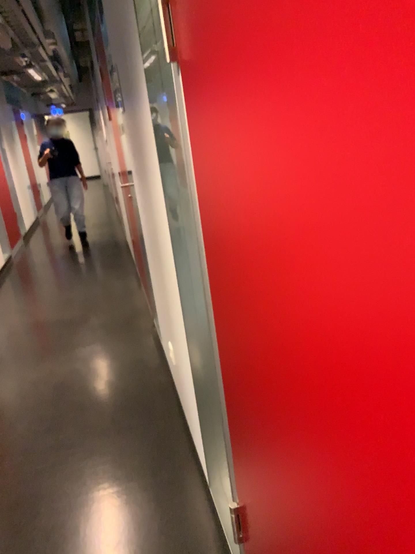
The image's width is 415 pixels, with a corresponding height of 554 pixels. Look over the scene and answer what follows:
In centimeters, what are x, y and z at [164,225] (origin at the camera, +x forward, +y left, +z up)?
(179, 16, 18)

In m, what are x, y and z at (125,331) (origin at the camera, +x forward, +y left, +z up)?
(3.48, 0.61, -0.45)

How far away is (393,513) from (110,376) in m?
2.60

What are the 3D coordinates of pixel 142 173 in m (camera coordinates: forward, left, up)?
(1.68, 0.23, 0.35)

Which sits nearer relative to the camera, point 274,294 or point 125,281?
point 274,294

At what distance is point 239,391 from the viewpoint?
0.89 meters

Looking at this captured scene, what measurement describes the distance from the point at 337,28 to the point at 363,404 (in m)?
0.30

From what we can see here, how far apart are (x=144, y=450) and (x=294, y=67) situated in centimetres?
204

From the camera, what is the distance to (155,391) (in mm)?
2588

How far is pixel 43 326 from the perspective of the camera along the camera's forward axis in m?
3.74

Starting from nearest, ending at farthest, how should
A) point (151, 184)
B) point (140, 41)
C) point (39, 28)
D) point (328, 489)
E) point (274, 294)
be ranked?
point (328, 489), point (274, 294), point (140, 41), point (151, 184), point (39, 28)

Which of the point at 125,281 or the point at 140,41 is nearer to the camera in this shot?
the point at 140,41

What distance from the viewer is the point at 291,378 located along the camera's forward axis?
0.57 m

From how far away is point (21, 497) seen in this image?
1.96 meters

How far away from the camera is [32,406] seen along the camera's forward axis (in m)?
2.63

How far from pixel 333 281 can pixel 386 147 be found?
15 cm

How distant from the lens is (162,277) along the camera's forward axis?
213 centimetres

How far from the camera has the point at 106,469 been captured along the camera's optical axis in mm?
2055

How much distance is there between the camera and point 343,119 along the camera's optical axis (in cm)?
34

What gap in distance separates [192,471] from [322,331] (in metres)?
1.72

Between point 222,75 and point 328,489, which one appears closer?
point 328,489

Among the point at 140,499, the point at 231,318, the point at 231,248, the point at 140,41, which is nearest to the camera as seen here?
the point at 231,248

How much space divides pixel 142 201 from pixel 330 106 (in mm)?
1604
